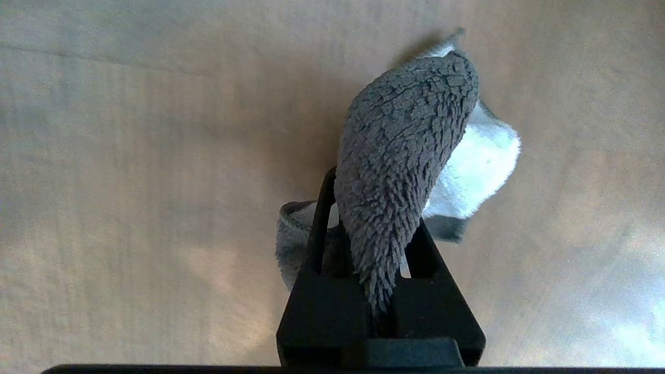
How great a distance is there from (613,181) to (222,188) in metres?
0.324

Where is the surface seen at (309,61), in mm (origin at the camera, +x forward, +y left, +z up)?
(182, 12, 71)

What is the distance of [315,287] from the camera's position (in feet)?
0.271

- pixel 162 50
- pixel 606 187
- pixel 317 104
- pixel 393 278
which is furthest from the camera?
pixel 606 187

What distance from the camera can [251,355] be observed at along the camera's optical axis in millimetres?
244

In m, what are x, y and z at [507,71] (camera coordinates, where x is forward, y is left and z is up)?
(0.221, -0.117, 0.081)

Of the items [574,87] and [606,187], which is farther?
[606,187]

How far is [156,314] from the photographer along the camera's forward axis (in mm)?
209

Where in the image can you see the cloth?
(406, 150)

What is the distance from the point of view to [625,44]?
0.241m

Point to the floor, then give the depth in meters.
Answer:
[130,182], 0.178 meters

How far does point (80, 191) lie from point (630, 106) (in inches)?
15.15

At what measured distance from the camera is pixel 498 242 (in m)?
0.275

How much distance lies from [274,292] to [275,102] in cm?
12.6

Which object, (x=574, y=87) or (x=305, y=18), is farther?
(x=574, y=87)

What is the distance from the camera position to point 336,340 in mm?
71

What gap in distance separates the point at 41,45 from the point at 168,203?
3.51 inches

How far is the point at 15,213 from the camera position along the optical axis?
168mm

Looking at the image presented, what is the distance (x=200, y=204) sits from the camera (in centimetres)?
19.3
